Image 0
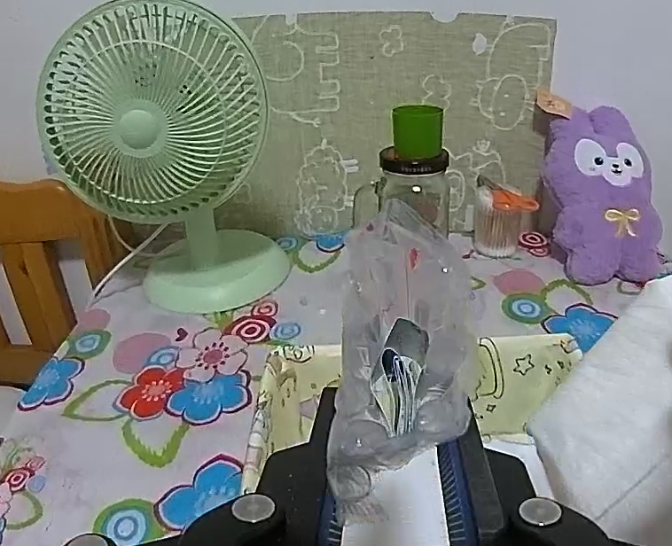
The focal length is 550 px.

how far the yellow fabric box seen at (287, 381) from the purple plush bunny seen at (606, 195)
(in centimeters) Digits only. 42.0
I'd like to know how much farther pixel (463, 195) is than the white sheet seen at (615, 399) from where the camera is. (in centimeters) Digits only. 55.0
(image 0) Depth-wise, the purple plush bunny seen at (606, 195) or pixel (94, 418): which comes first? pixel (94, 418)
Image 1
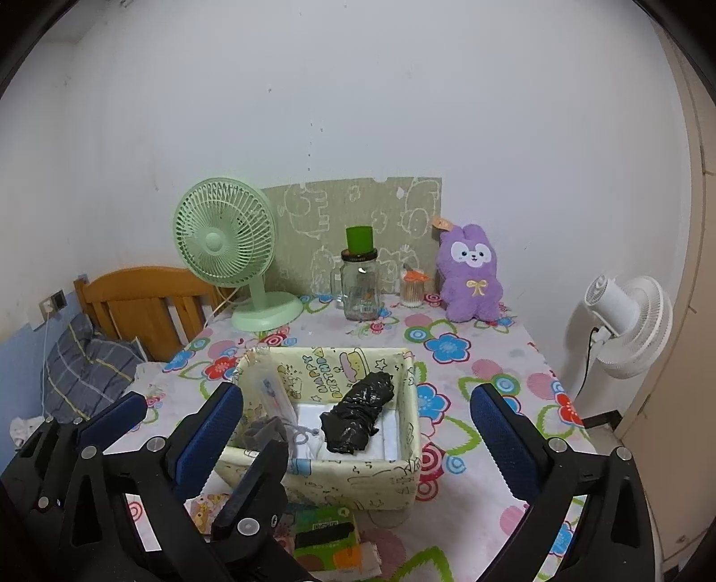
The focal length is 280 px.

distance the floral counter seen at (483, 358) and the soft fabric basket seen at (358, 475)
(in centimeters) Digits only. 32.3
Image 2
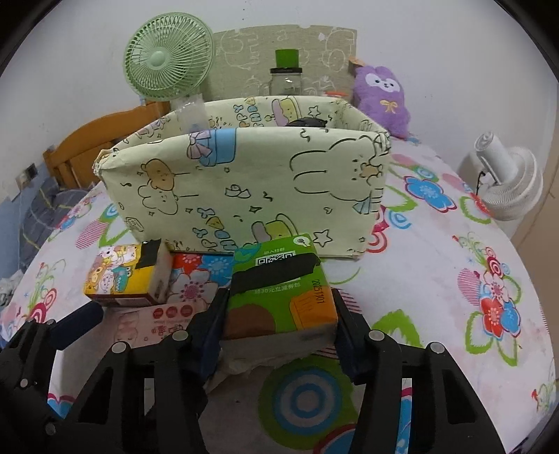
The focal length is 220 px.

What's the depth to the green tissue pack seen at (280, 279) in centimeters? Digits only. 10.7
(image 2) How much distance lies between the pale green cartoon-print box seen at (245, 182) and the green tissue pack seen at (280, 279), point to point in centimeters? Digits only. 5.6
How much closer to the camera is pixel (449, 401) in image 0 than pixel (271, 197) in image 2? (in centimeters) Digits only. 2.3
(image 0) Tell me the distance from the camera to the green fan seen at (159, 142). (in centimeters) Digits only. 43.3
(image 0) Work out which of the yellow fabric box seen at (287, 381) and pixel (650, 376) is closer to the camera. pixel (650, 376)
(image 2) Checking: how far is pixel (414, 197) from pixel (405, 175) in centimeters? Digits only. 6.2
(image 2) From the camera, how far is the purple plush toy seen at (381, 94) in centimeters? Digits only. 36.6
